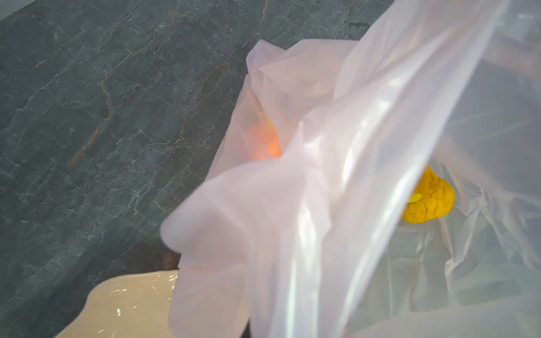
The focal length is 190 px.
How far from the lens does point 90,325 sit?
0.602 ft

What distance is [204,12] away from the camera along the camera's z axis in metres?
0.289

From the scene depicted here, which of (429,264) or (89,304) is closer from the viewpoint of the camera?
(89,304)

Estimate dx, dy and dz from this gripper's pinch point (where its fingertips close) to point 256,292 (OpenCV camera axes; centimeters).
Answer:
(-0.6, -0.4, -2.0)

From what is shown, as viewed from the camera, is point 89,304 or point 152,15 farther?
point 152,15

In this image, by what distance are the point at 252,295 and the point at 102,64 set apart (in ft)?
1.109

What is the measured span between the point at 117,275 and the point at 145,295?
7.3cm

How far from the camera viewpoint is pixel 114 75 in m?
0.258

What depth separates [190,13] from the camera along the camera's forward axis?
285mm

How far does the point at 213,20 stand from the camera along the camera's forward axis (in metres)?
0.290

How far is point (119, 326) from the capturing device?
19.2 cm

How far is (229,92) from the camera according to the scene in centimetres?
28.3

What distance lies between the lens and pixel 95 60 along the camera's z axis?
0.840 feet

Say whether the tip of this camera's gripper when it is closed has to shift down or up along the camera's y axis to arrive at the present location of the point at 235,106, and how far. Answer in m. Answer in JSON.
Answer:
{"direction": "up", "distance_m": 0.135}

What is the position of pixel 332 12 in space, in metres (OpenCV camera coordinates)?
(0.106, -0.252, 0.330)

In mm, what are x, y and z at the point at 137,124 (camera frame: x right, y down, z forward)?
(-182, -54, 257)

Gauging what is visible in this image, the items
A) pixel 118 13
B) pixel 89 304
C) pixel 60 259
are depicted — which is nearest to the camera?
pixel 89 304

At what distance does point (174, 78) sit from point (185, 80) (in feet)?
0.050

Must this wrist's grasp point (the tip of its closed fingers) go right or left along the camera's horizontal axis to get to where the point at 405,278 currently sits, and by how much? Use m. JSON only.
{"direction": "right", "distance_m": 0.184}

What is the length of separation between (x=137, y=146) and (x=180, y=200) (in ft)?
0.293

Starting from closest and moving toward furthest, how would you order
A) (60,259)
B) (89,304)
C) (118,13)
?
1. (89,304)
2. (60,259)
3. (118,13)

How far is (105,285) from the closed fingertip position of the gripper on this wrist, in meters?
0.183

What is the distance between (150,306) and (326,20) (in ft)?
1.483

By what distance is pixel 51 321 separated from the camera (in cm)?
21.9

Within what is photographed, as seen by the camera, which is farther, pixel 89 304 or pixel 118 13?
pixel 118 13

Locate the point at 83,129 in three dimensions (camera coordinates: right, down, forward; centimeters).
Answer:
(-24.4, -4.5, 24.5)

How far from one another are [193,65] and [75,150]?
185 mm
